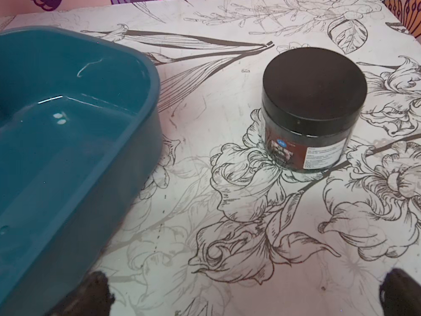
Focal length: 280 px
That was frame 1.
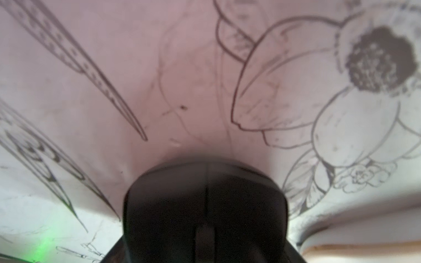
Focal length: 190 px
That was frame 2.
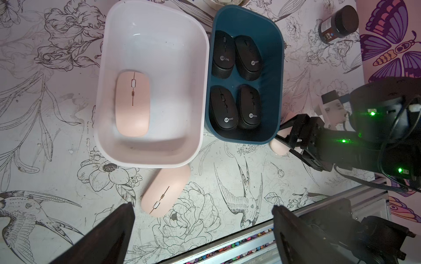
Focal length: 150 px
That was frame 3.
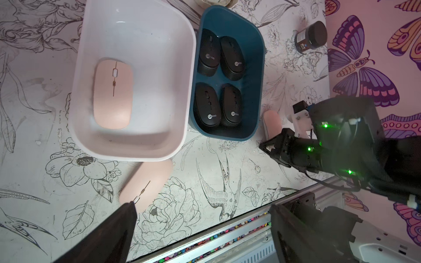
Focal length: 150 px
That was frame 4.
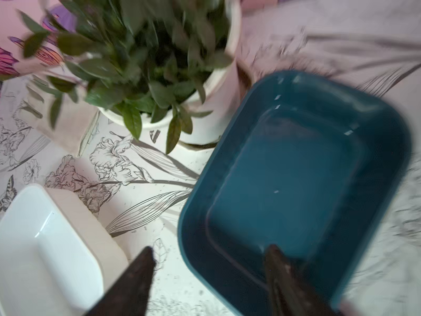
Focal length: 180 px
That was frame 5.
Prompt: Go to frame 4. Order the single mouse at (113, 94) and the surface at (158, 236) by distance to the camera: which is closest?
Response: The single mouse at (113, 94)

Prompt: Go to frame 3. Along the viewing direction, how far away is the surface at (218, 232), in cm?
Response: 32.6 cm

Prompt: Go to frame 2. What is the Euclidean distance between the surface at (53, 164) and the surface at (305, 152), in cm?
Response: 9.6 cm

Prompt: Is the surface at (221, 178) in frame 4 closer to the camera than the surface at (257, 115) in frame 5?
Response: No

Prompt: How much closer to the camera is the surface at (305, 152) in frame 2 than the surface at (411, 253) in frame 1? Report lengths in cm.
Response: 10.0 cm

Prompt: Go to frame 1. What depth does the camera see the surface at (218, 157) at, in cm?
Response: 22.9 cm

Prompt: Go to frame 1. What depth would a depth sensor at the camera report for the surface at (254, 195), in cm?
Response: 20.7 cm

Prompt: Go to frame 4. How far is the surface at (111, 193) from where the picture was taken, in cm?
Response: 26.6 cm

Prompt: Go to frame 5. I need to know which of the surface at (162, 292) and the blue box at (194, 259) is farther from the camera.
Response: The surface at (162, 292)

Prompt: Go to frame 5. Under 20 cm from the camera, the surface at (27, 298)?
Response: No

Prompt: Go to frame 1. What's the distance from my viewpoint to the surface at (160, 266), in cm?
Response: 18.9 cm

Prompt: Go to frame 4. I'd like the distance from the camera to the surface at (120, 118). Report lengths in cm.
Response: 26.0 cm

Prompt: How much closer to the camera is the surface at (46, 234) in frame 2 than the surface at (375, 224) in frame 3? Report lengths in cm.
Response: 22.5 cm

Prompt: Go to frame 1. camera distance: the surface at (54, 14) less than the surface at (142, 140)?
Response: No

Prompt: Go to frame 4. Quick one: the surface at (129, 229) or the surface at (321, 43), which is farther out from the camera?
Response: The surface at (321, 43)

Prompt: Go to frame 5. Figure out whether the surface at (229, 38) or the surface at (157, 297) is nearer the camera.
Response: The surface at (229, 38)

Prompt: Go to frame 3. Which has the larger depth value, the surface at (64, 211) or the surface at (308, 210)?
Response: The surface at (308, 210)

